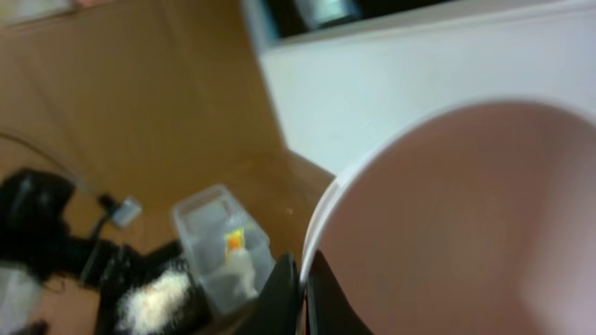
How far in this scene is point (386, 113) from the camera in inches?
21.32

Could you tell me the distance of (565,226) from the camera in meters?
0.116

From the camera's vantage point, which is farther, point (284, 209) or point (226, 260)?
point (284, 209)

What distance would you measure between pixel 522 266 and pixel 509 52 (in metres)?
0.280

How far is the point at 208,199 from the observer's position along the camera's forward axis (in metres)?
0.746

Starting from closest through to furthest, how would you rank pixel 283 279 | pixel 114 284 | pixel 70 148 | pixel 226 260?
1. pixel 283 279
2. pixel 114 284
3. pixel 226 260
4. pixel 70 148

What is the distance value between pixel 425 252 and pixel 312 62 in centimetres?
67.3

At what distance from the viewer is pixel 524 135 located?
0.370ft

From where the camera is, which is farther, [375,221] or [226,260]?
[226,260]

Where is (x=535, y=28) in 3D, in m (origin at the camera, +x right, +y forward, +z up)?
(0.229, 0.284, 0.131)

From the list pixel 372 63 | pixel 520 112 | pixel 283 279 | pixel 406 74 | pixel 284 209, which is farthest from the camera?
pixel 284 209

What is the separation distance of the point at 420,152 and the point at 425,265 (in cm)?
4.9

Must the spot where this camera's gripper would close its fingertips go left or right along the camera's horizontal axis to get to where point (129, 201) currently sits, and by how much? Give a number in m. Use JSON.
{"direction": "left", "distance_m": 0.255}

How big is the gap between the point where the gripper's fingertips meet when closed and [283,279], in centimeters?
1.8

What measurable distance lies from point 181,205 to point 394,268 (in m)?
0.679

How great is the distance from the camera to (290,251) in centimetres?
62.4

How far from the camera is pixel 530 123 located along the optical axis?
4.36 inches

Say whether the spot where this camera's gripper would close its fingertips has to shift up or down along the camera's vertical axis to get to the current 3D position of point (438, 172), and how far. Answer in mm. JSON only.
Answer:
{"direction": "up", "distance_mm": 32}

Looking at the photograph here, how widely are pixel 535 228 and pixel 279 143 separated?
1041 millimetres

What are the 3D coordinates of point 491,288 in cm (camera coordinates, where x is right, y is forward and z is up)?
(8.3, 12.6, -5.2)

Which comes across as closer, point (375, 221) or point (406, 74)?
point (375, 221)

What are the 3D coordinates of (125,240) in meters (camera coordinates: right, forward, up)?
(-0.488, 0.862, -0.214)

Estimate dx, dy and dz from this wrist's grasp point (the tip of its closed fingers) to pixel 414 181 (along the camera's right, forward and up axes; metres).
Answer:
(0.048, 0.025, 0.029)

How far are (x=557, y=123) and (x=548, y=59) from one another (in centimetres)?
24.1

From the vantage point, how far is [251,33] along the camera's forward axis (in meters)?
0.991

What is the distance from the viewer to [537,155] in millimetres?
115

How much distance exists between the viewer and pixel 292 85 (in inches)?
35.26
